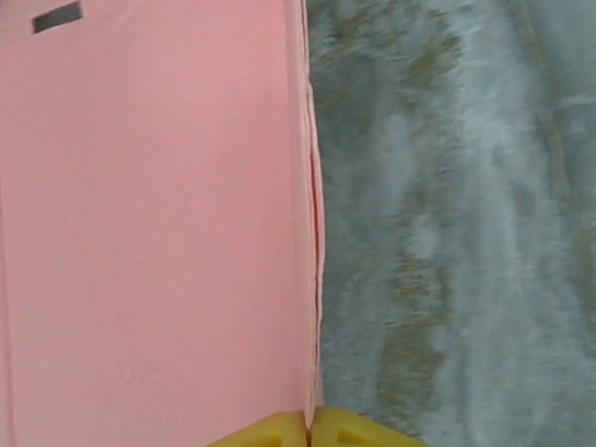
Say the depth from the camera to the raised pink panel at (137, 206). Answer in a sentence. The raised pink panel at (137, 206) sits 0.155 m from the camera.
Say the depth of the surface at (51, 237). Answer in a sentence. The surface at (51, 237) sits 0.162 m from the camera.
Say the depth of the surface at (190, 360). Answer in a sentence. The surface at (190, 360) sits 0.152 m from the camera.
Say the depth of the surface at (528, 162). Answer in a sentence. The surface at (528, 162) sits 0.236 m from the camera.
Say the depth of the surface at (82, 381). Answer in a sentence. The surface at (82, 381) sits 0.160 m from the camera.
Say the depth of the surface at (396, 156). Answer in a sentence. The surface at (396, 156) sits 0.218 m from the camera.
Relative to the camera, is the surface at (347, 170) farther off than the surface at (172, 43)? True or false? true
